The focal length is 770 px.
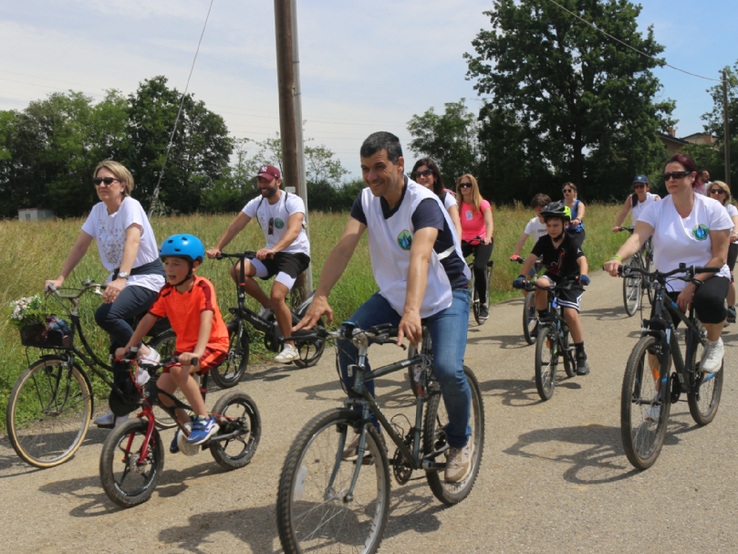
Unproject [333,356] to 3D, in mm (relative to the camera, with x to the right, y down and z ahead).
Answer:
(-392, 867, 8538)

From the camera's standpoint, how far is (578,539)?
3.79 metres

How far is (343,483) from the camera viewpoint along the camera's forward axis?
133 inches

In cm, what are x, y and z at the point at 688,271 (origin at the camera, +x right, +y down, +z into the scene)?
(215, -4, 525)

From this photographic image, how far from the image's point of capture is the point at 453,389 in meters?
3.92

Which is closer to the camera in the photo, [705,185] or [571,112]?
[705,185]

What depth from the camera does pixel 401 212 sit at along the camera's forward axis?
152 inches

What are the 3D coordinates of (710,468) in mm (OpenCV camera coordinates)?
(2066, 1158, 4775)

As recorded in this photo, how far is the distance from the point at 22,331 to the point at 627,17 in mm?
48989

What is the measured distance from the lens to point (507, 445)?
5291 mm

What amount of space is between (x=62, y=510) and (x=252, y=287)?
375cm

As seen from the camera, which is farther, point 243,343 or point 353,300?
point 353,300

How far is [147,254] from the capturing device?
5726mm

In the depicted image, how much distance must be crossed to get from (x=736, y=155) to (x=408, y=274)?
65.2 m

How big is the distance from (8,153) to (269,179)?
69.2 m

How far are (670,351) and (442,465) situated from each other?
190 centimetres

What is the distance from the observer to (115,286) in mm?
5273

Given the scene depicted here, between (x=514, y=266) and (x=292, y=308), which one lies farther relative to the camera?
(x=514, y=266)

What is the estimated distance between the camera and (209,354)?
461 centimetres

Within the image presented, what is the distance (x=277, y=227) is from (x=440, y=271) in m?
4.15

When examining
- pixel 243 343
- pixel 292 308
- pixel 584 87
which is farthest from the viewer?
pixel 584 87

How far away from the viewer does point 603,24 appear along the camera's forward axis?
47076 millimetres

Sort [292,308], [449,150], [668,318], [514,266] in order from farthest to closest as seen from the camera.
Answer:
[449,150] > [514,266] > [292,308] > [668,318]
